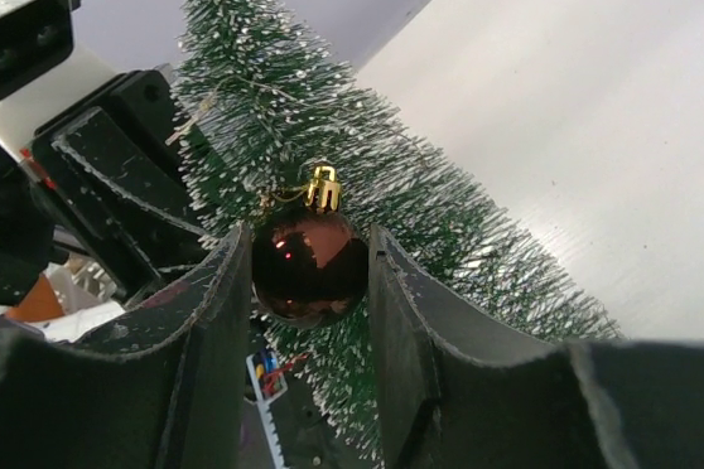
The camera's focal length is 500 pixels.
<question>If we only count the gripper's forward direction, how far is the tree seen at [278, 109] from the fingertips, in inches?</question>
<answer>Approximately 1.5 in</answer>
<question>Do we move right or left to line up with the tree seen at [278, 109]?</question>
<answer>Left</answer>
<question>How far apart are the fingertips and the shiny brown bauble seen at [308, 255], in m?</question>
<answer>Approximately 0.010 m</answer>
